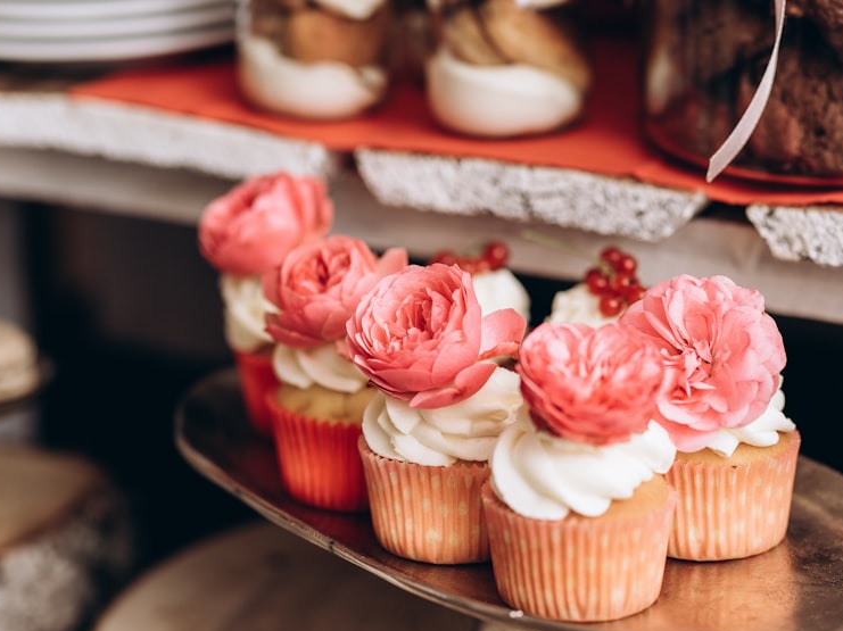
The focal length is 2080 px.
- distance from camera to point (319, 390): 81.3 cm
- camera range to the white frosting swirl located at (571, 471): 69.0 cm
- estimated depth of the cupcake in background located at (431, 407): 72.7 cm
- Euclidean distance the cupcake liner located at (577, 562) to point (595, 428): 5.4 cm
- the silver tray surface located at (699, 603) camera depth: 72.1 cm
